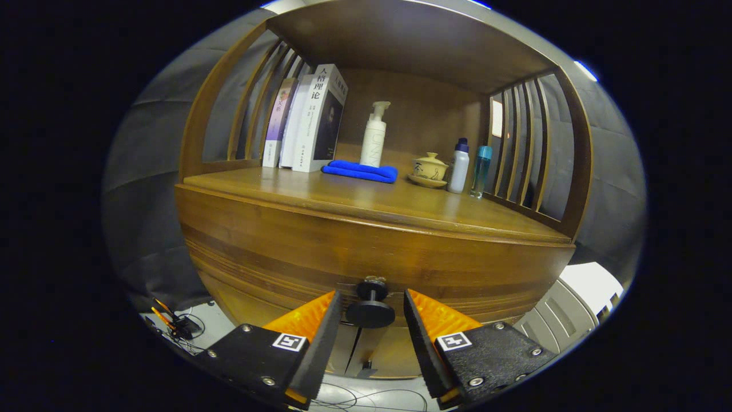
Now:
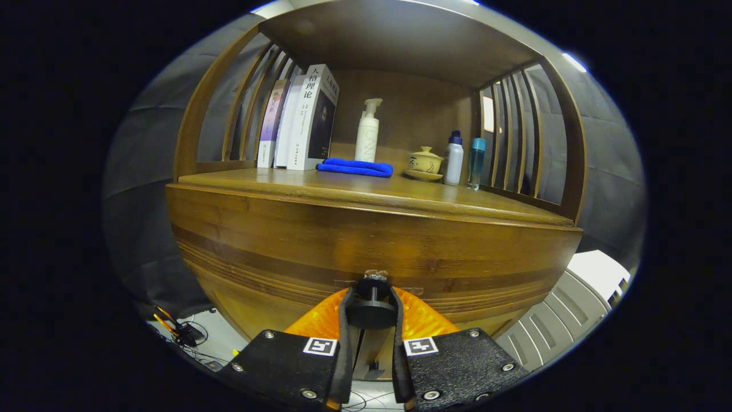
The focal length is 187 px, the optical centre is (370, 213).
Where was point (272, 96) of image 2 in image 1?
[279, 95]
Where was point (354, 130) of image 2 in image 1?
[361, 132]
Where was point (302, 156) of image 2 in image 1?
[308, 158]
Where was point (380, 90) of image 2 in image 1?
[389, 92]
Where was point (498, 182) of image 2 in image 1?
[502, 190]
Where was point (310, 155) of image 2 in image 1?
[315, 157]
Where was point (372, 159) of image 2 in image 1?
[377, 163]
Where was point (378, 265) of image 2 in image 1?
[377, 272]
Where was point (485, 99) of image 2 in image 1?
[495, 105]
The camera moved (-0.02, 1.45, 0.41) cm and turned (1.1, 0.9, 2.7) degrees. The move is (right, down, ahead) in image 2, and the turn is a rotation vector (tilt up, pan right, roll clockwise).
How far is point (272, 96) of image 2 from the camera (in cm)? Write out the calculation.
In image 1: (279, 95)
Lens distortion: too large to triangulate
Depth by eye ≈ 27.0 cm
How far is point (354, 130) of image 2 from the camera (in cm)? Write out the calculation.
In image 1: (361, 132)
Lens distortion: too large to triangulate
Depth by eye ≈ 43.7 cm
